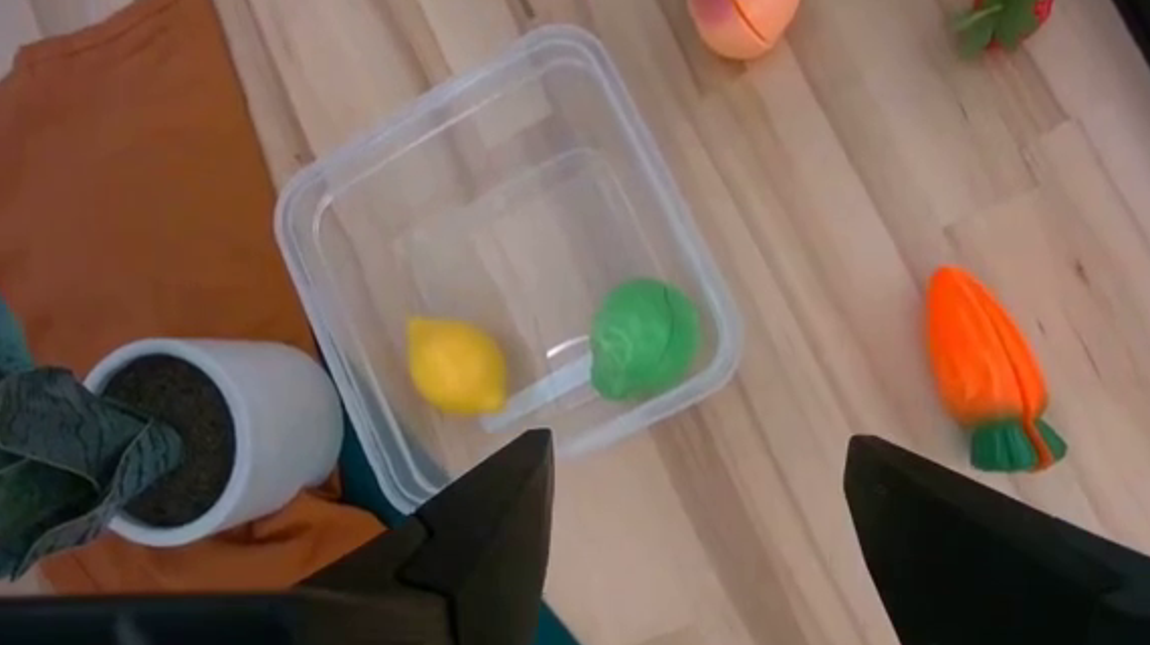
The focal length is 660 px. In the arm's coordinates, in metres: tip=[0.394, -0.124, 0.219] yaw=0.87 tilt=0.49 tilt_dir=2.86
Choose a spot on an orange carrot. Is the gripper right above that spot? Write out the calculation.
Orange carrot: at (987, 369)
Spot straight below the gripper: (747, 427)
Error right in the image: about 0.099 m
Error up in the image: about 0.025 m
Image right, in the arm's axes = (cos(yaw), sin(yaw)) = (cos(0.87), sin(0.87)) = (0.645, 0.764)
Image up, in the arm's axes = (-sin(yaw), cos(yaw)) = (-0.764, 0.645)
Move = error right * image right + error up * image up = 0.099 * (0.645, 0.764) + 0.025 * (-0.764, 0.645) = (0.045, 0.092) m
Goal = tip + move = (0.394, -0.124) + (0.045, 0.092) = (0.439, -0.032) m
Length of the move = sqrt(0.045^2 + 0.092^2) = 0.102 m
Lined up (within 0.02 m)? 0.102 >= 0.02, so no
